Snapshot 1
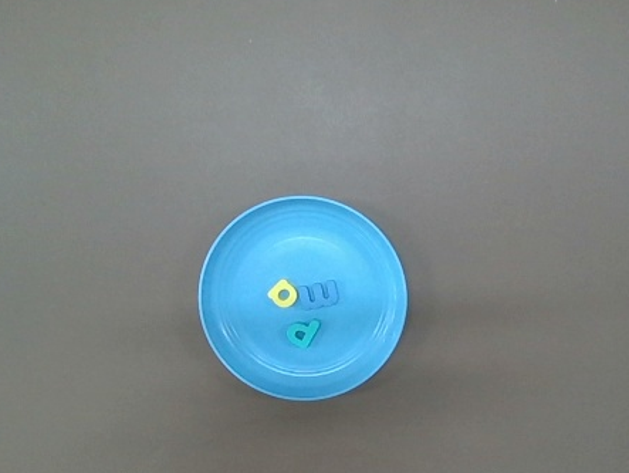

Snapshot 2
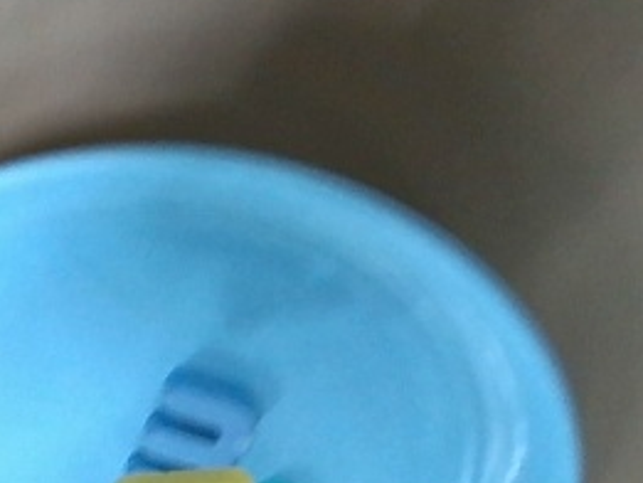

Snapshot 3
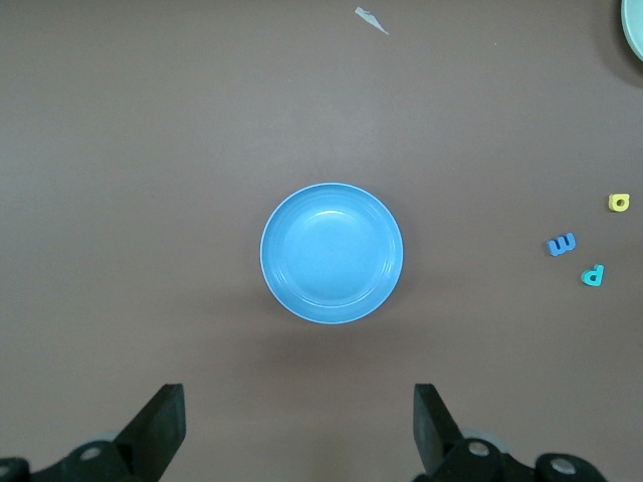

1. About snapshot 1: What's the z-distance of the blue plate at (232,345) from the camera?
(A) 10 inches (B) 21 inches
(B)
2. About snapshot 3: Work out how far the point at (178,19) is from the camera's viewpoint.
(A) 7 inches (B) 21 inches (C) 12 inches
(B)
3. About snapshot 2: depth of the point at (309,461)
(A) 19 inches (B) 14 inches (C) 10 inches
(C)
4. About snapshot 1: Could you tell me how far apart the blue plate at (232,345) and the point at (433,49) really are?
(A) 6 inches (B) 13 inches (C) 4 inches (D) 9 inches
(B)
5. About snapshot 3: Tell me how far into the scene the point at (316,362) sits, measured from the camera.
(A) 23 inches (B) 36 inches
(A)
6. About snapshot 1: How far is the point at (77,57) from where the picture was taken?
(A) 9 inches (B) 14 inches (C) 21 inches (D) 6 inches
(C)
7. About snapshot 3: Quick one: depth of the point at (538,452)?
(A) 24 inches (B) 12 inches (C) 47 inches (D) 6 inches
(A)
